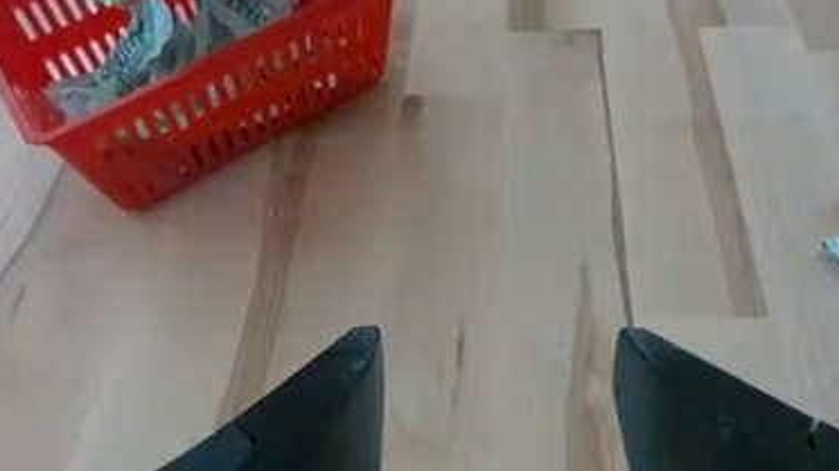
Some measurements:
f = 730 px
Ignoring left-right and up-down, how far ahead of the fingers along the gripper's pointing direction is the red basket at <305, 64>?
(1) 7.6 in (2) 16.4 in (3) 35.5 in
1

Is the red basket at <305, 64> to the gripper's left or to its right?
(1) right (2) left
2

